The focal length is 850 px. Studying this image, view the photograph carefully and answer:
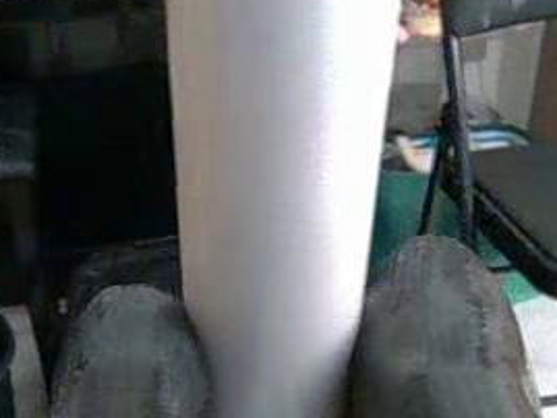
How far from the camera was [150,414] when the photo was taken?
0.255 ft

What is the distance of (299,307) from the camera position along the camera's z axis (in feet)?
0.288

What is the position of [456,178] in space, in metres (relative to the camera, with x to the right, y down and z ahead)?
(0.226, -0.036, 1.120)

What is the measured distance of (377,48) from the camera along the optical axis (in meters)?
0.081

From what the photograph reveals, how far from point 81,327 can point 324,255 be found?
1.17 inches

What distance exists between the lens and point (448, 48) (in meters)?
1.125

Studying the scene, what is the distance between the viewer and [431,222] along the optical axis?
1270mm

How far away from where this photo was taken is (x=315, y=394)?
3.72 inches

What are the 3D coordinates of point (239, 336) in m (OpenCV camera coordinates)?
(-0.004, 0.014, 0.090)

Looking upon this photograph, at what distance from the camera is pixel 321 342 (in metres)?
0.091

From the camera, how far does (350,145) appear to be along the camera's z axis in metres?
0.083

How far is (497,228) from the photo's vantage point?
1.068 meters

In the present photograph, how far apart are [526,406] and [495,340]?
1.1cm

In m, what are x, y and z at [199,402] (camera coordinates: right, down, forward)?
(-0.008, 0.020, 0.088)
